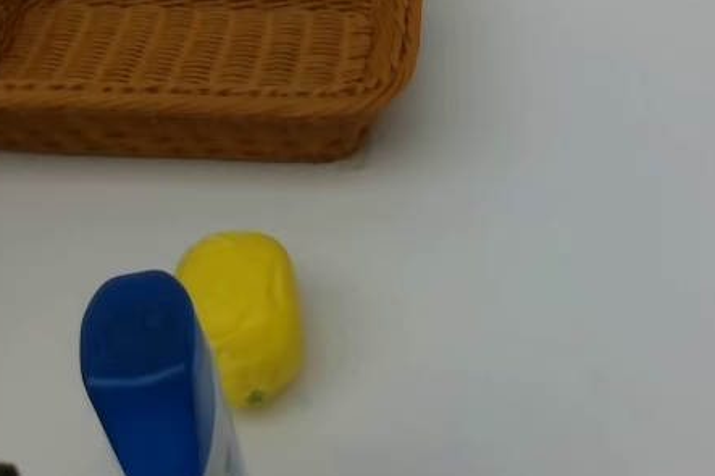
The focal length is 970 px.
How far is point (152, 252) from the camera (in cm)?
51.6
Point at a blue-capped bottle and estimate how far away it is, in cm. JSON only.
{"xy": [147, 362], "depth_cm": 24.8}
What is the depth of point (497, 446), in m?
0.42
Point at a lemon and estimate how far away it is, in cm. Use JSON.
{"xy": [238, 276], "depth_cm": 42.6}
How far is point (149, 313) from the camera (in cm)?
25.6
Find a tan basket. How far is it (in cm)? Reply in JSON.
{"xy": [220, 34], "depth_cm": 64.3}
